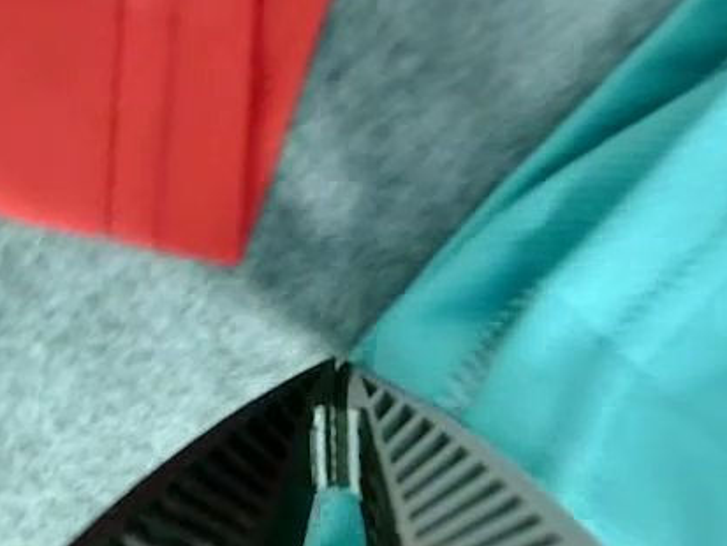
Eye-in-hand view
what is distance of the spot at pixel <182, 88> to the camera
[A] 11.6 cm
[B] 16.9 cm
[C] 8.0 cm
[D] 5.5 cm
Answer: [A] 11.6 cm
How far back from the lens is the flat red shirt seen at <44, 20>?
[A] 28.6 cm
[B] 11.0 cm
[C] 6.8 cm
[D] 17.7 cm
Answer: [B] 11.0 cm
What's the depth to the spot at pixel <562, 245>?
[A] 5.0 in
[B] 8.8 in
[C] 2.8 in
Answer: [A] 5.0 in
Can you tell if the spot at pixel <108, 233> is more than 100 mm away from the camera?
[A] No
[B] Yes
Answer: [B] Yes
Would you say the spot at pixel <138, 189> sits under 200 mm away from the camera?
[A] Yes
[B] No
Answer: [A] Yes
